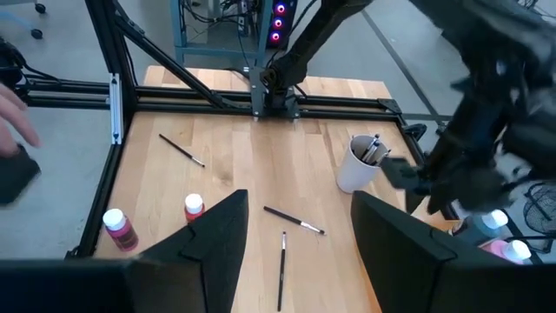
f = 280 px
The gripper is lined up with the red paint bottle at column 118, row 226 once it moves 249 mm left and 195 mm down.
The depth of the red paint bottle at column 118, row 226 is 422 mm.
